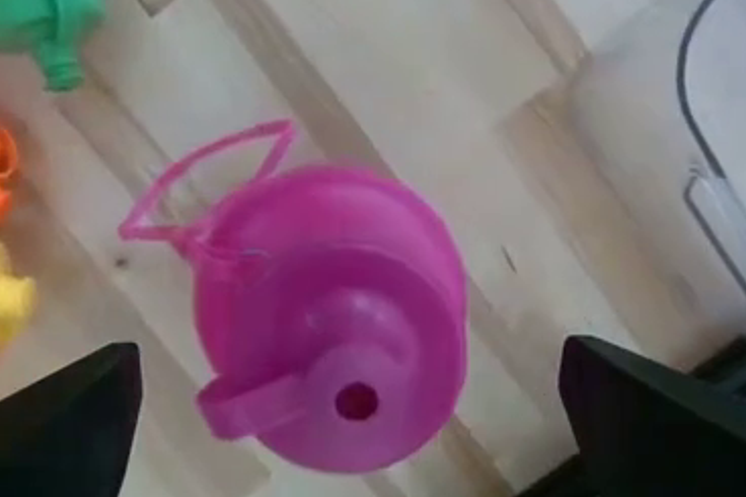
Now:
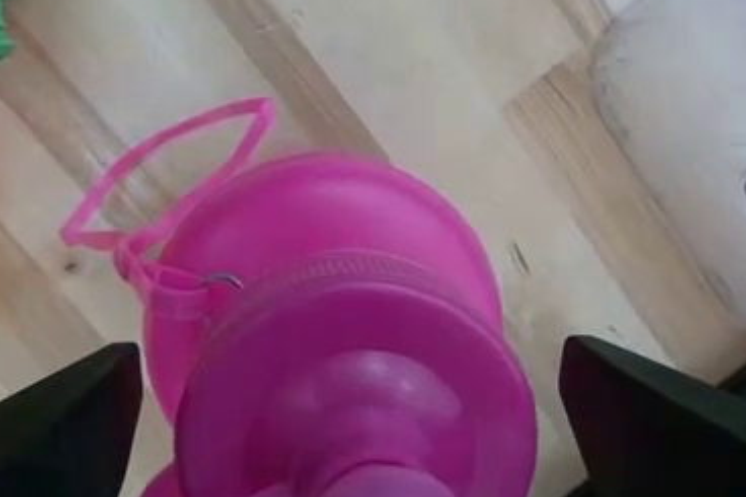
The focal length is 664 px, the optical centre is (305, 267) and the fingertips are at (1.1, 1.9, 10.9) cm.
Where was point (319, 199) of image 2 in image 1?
[329, 198]
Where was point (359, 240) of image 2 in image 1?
[359, 228]
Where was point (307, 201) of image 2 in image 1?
[319, 199]
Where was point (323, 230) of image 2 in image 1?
[332, 220]
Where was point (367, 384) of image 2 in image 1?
[354, 313]
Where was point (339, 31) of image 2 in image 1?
[354, 65]
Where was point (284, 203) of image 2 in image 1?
[301, 200]
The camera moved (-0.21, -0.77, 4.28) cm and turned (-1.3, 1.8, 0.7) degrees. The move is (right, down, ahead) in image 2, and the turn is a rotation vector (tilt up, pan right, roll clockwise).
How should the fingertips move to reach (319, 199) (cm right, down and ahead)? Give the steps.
In image 1: (329, 198)
Lens distortion: small, but there's too little parallax to triangulate reliably
Depth by eye ≈ 12.3 cm
Right of the camera = (x − centre x) × depth ÷ focal length = (319 − 305) × 12.3 ÷ 664 = 0.3 cm
Down from the camera = (y − centre y) × depth ÷ focal length = (199 − 267) × 12.3 ÷ 664 = -1.3 cm
Offset = (right, down, depth) − fingertips = (0.3, -1.3, 12.3) − (1.1, 1.9, 10.9) = (-0.8, -3.2, 1.4) cm
If I closed now, would that point be between the fingertips? no
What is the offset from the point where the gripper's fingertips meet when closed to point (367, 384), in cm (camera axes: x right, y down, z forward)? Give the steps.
In image 1: (354, 313)
Lens distortion: small
Without the rotation = (354, 313) rotated by (1.3, -1.8, -0.7) degrees = (333, 297)
Parallax in y = 297 − 384 = -87 px
Pixels from centre = 297 − 267 = 30 px
Depth = (focal length × move down − pixels from centre × move ahead) ÷ parallax = (664 × (-0.77) − 30 × 4.28) ÷ (-87) = (-511.28 − 128.4) ÷ (-87) = -639.68 ÷ (-87) = 7.4 cm
Right of the camera = (x − centre x) × depth ÷ focal length = (367 − 305) × 7.4 ÷ 664 = 0.7 cm
Down from the camera = (y − centre y) × depth ÷ focal length = (384 − 267) × 7.4 ÷ 664 = 1.3 cm
Offset = (right, down, depth) − fingertips = (0.7, 1.3, 7.4) − (1.1, 1.9, 10.9) = (-0.4, -0.6, -3.5) cm
If I closed now, would that point be between the fingertips? maybe
